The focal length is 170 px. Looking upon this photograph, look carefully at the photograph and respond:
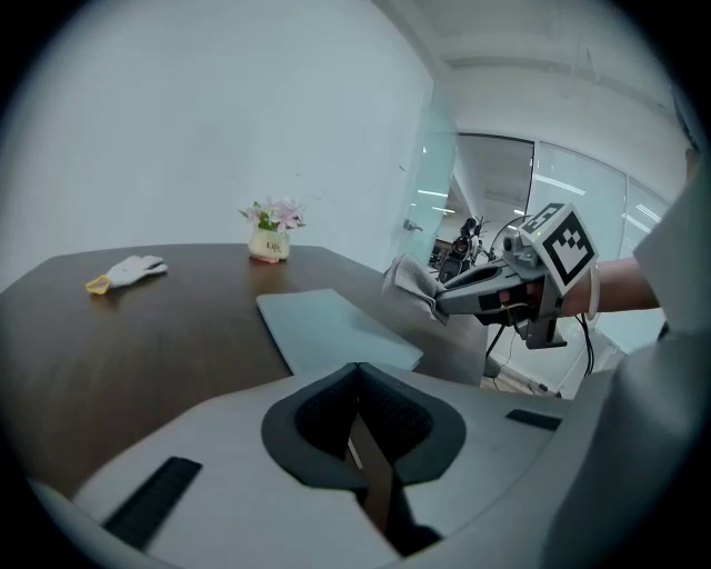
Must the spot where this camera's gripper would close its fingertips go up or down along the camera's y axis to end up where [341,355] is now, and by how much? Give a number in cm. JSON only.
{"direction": "down", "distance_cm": 3.3}

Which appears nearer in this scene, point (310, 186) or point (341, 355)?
point (341, 355)

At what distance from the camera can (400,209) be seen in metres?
1.292

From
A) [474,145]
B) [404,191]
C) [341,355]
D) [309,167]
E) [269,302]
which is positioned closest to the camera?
[341,355]

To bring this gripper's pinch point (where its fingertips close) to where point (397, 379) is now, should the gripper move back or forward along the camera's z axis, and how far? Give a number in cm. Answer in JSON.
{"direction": "back", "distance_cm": 2.4}

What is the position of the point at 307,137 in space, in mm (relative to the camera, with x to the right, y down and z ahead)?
(-228, -657, 601)

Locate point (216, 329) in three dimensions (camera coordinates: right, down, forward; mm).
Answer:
(-188, 62, 181)

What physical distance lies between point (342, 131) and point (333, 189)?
12.60 inches

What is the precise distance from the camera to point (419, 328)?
1.010 ft

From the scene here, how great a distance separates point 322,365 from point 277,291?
0.206m

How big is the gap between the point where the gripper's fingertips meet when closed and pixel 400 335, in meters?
0.180

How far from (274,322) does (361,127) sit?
1097mm

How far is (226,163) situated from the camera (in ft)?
1.451

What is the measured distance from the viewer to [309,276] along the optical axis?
1.440 feet

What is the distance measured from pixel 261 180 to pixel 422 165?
1334 millimetres

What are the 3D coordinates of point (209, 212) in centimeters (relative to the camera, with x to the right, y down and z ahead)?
(-54.5, -25.7, 47.2)

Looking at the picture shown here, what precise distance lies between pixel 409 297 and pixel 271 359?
17.6 cm

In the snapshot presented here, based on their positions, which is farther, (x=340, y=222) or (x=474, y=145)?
(x=474, y=145)

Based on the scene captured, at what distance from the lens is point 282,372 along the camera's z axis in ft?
0.518

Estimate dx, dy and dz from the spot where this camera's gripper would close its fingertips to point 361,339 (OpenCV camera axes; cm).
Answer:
(-0.3, 2.6, 11.6)

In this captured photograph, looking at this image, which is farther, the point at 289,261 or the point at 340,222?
the point at 340,222

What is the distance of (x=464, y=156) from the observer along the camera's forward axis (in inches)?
85.84

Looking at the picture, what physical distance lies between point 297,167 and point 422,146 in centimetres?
122.0

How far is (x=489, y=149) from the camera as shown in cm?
200.2

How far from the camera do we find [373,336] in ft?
0.783

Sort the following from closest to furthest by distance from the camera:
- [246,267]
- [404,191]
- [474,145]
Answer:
[246,267] → [404,191] → [474,145]

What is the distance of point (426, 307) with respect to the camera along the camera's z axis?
0.648ft
